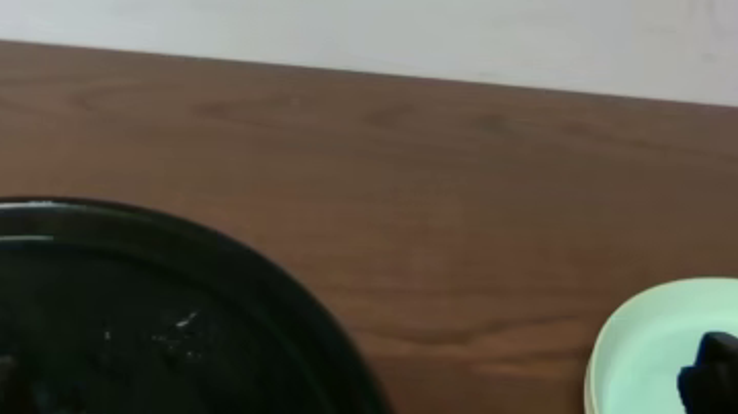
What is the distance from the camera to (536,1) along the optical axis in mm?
569

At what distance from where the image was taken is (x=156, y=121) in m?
0.49

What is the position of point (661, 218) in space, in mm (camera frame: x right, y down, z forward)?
(195, 7, 453)

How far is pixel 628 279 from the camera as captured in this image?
1.296 feet

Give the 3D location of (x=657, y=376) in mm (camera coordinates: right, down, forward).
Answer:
(132, 77, 316)

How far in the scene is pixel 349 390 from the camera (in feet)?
0.96

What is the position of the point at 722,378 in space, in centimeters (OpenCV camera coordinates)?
(4.6, 2.2, 9.0)

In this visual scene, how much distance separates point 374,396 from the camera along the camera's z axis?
291 millimetres

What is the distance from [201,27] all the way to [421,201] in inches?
10.97

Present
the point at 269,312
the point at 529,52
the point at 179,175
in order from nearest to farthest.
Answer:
the point at 269,312 < the point at 179,175 < the point at 529,52

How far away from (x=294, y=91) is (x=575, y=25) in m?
0.25

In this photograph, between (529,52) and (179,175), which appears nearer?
(179,175)

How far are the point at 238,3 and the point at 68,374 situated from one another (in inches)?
14.65

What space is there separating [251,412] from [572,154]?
329 millimetres

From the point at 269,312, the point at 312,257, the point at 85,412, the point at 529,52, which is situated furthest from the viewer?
the point at 529,52

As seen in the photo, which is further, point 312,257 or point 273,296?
point 312,257

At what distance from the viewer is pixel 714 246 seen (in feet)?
1.41

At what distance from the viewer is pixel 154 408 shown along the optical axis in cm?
28.4

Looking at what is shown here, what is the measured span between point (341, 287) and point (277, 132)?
0.574ft

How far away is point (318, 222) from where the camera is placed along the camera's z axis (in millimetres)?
410

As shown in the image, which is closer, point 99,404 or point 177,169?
point 99,404

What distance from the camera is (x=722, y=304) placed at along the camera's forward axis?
34.0 centimetres

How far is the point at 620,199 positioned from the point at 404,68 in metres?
0.23
